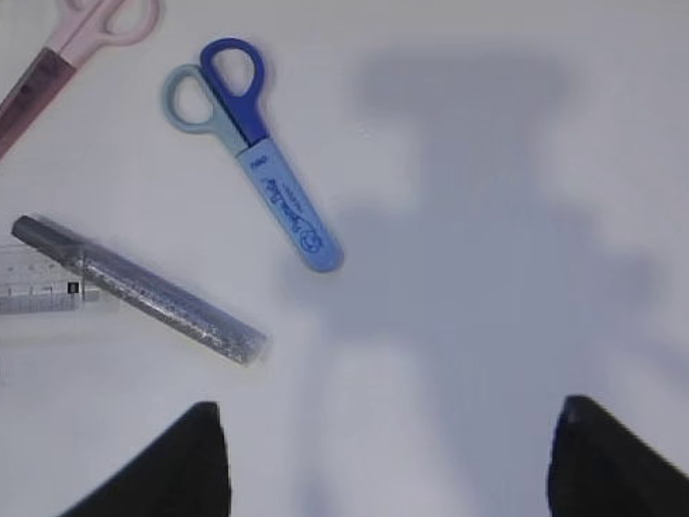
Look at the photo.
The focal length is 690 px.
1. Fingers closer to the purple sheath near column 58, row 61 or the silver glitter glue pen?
silver glitter glue pen
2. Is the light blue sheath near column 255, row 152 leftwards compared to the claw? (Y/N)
Y
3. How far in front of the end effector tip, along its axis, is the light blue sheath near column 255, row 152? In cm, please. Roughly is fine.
22
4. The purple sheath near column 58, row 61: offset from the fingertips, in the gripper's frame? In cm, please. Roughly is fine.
15 to the left, 3 up and 26 forward
